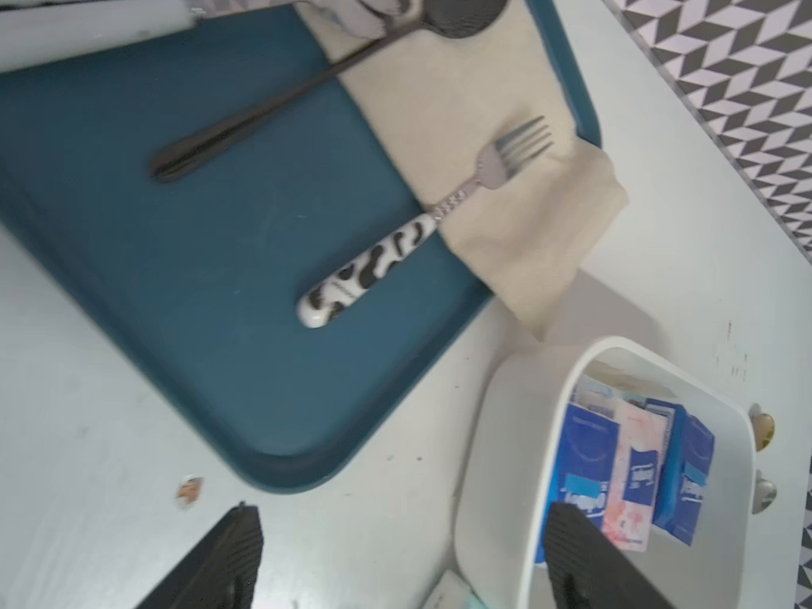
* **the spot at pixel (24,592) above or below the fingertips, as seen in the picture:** below
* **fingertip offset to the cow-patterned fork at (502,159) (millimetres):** right: 76, up: 41 and forward: 183
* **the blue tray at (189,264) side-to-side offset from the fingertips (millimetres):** left: 79
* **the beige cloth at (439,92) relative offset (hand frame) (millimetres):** right: 35, up: 75 and forward: 179
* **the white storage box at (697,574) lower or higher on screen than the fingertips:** lower
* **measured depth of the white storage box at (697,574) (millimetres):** 294
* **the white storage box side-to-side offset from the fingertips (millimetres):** right: 236
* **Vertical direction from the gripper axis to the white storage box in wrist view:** down
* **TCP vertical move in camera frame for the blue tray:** up
